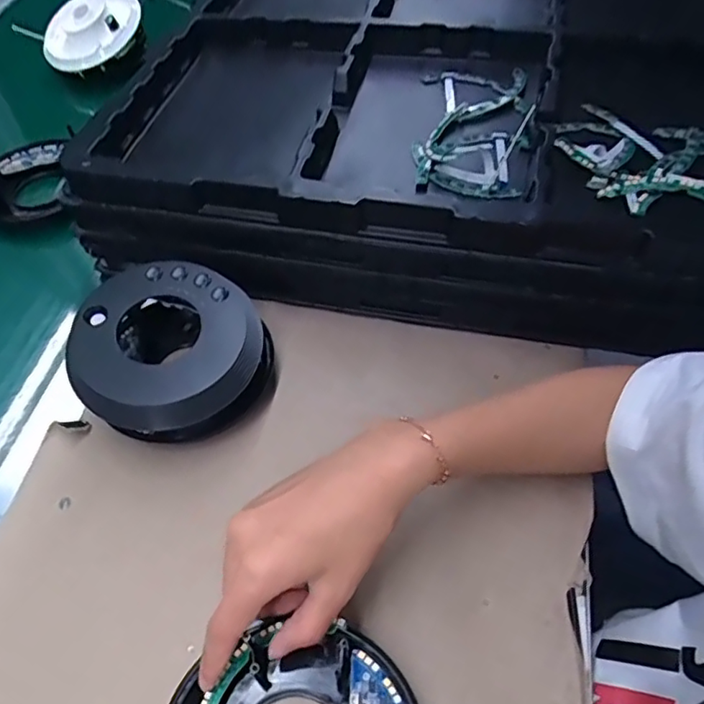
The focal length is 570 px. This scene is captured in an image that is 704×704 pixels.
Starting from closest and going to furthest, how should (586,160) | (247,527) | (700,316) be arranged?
1. (247,527)
2. (700,316)
3. (586,160)

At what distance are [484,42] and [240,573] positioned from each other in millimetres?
464

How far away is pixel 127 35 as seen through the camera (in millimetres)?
678

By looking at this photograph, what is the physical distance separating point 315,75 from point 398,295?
204 mm

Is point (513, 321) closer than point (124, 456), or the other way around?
point (124, 456)

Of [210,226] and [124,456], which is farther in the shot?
[210,226]

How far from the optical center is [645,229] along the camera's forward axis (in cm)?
36.5

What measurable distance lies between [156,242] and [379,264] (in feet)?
0.572

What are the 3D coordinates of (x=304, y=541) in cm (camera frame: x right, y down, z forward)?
(-2.2, 8.9, 25.6)

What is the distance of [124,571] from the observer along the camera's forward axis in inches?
13.45

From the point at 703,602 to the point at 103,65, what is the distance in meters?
0.770

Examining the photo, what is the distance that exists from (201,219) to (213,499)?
20.0 cm

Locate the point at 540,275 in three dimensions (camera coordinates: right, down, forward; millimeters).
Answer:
(124, -48, 396)

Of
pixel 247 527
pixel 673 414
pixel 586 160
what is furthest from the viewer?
pixel 586 160

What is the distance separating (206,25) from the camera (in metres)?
0.549

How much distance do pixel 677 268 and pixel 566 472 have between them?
14.3 cm

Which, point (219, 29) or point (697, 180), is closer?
point (697, 180)

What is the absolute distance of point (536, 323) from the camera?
1.404 ft

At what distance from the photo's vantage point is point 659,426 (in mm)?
303

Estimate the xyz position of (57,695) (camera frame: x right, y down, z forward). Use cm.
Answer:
(-16.8, 19.5, 29.2)

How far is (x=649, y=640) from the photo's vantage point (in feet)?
1.125

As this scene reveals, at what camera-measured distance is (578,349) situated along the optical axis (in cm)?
43.2

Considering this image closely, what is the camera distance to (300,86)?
499 millimetres
